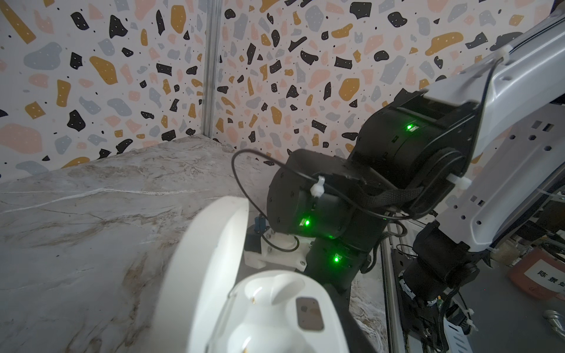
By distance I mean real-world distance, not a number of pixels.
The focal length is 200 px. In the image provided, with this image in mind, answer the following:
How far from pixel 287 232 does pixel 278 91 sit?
629 mm

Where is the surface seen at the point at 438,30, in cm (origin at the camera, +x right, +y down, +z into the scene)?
(40.3, -36.9, 49.7)

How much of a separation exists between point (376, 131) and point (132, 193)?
1.560ft

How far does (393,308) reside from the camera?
0.358 metres

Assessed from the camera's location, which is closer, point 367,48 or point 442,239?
point 442,239

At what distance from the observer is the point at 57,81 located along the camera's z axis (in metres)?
0.396

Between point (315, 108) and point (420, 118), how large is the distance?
0.534 meters

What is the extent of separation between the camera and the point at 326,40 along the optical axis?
1.938ft

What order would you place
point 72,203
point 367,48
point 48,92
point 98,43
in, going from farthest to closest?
point 367,48, point 98,43, point 48,92, point 72,203

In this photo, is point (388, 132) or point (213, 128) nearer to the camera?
point (388, 132)

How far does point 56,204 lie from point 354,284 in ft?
1.863

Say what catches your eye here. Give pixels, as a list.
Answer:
- empty socket (260, 290)

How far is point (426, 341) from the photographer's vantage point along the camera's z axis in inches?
12.58

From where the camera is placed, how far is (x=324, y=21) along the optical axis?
576 mm

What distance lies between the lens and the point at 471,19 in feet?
1.546

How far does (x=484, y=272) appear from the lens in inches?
20.25

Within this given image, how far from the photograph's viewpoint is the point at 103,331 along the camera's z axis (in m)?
0.231

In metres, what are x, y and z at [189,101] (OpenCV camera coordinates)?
(-0.323, -0.289, 0.716)
